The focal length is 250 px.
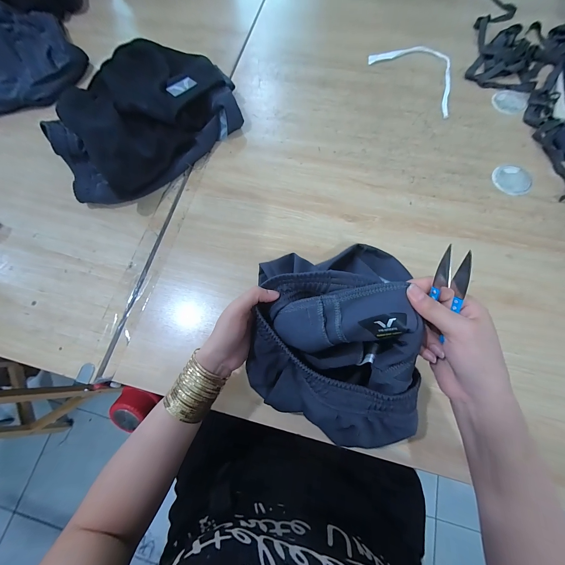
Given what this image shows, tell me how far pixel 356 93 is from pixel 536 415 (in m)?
0.632

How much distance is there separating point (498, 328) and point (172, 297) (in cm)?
51.5

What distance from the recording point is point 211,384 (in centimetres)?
27.9

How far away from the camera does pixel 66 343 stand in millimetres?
398

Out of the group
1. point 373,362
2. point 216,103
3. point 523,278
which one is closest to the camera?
point 373,362

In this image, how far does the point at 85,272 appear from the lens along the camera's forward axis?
426mm

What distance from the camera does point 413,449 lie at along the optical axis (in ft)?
1.086

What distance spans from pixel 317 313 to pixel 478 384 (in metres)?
0.145

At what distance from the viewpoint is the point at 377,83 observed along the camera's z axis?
1.773 feet

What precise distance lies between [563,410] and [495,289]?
17.8 cm

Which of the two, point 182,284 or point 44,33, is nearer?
point 182,284

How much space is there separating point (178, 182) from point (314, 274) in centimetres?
37.4

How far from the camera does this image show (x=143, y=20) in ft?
2.079

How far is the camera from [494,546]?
0.744 ft

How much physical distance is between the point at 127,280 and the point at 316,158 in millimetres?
412

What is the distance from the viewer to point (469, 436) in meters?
0.226

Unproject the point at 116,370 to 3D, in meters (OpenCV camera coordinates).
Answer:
(-0.257, 0.136, 0.381)

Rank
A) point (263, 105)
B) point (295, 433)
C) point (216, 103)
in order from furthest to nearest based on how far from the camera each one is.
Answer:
point (263, 105)
point (216, 103)
point (295, 433)

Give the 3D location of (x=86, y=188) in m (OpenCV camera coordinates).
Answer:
(-0.353, -0.169, 0.443)

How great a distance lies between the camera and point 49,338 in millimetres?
405

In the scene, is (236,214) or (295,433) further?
(236,214)

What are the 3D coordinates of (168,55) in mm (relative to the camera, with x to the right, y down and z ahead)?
(-238, -476, 517)

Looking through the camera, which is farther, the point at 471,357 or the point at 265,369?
the point at 265,369
